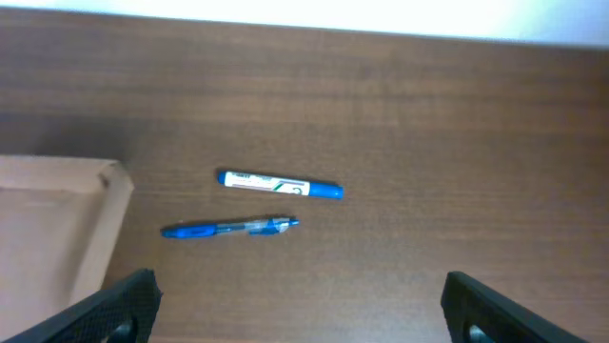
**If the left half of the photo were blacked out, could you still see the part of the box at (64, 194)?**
no

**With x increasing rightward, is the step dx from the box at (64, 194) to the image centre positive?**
yes

